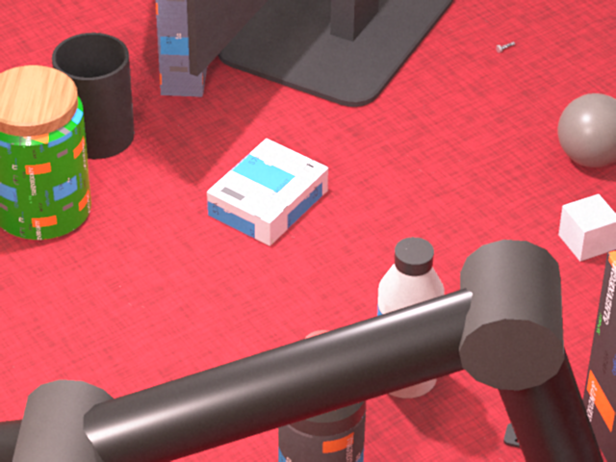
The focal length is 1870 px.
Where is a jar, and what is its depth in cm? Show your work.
Position in the image: (41, 154)
Opposite edges: (45, 66), (45, 239)
Size in the image = 239 − 66 = 173 px
True size ≈ 14.9 cm
Distance = focal length × true size ÷ size in the image = 1870 × 14.9 ÷ 173 = 161.1 cm
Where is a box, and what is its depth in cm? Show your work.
Position in the image: (268, 192)
Opposite edges: (231, 225), (304, 156)
Size in the image = √((304 − 231)² + (225 − 156)²) = 100 px
True size ≈ 9.3 cm
Distance = focal length × true size ÷ size in the image = 1870 × 9.3 ÷ 100 = 173.9 cm
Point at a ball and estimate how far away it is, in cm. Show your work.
Position in the image: (589, 130)
Opposite edges: (586, 94), (586, 166)
Size in the image = 166 − 94 = 72 px
True size ≈ 6.4 cm
Distance = focal length × true size ÷ size in the image = 1870 × 6.4 ÷ 72 = 166.2 cm
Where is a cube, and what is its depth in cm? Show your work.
Position in the image: (588, 227)
Opposite edges: (579, 200), (597, 254)
Size in the image = √((597 − 579)² + (254 − 200)²) = 57 px
True size ≈ 4.9 cm
Distance = focal length × true size ÷ size in the image = 1870 × 4.9 ÷ 57 = 160.8 cm
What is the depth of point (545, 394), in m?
1.096
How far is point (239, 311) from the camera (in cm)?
156.2
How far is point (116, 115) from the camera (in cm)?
167.6
